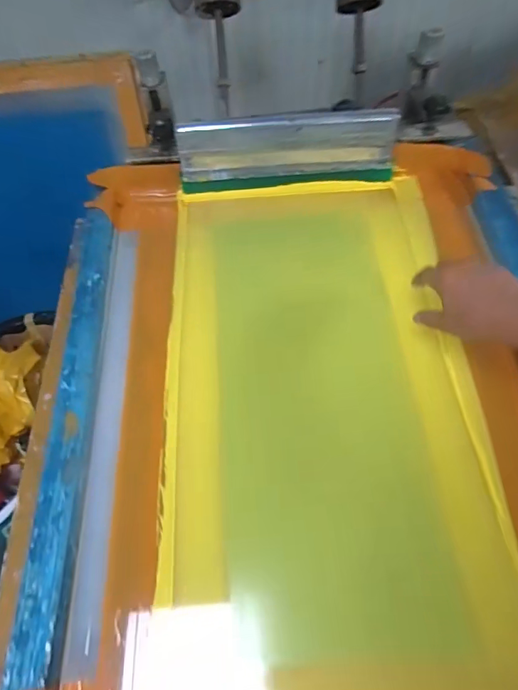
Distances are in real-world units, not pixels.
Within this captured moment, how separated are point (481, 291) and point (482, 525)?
26.3 cm

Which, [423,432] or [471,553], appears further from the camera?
[423,432]

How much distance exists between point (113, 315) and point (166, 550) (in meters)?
0.347

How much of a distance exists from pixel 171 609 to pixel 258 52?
4.004ft

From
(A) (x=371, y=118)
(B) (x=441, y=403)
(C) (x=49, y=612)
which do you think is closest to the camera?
(C) (x=49, y=612)

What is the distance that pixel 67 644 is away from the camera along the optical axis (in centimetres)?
43.4

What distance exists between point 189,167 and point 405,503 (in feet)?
1.993

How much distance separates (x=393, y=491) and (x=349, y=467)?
2.26 inches

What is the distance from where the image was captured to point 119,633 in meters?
0.432

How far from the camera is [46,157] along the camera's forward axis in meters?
1.276

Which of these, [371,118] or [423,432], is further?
[371,118]

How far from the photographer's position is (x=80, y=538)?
1.575 ft

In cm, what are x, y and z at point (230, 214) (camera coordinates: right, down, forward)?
(-4.8, -22.3, 70.1)

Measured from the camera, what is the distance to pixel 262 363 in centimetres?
57.9

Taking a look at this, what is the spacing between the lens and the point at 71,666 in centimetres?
42.7

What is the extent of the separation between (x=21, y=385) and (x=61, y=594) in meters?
0.491

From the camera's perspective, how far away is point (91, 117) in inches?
48.09

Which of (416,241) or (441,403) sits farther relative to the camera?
(416,241)

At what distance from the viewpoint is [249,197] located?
0.706 m

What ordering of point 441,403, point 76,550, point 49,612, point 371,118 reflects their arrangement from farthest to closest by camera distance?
point 371,118, point 441,403, point 76,550, point 49,612

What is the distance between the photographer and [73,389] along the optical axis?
0.548m

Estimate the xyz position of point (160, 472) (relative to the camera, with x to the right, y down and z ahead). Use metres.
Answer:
(-0.123, 0.159, 0.513)

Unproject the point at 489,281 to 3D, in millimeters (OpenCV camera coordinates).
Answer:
(243, -67, 434)
